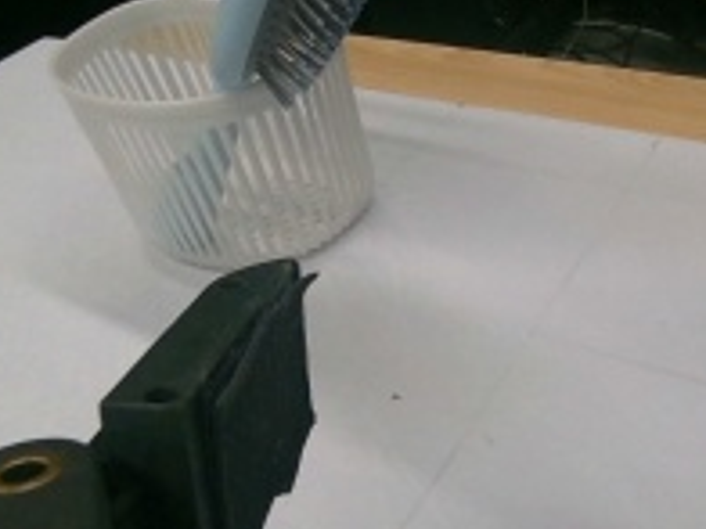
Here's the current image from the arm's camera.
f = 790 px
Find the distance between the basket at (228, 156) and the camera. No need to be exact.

I'd say 13 in.

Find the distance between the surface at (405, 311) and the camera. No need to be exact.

I'd say 13 in.

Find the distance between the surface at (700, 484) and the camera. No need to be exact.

I'd say 9 in.

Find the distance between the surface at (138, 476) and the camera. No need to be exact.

I'd say 3 in.

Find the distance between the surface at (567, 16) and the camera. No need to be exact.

I'd say 76 in.

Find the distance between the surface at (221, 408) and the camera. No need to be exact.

I'd say 3 in.

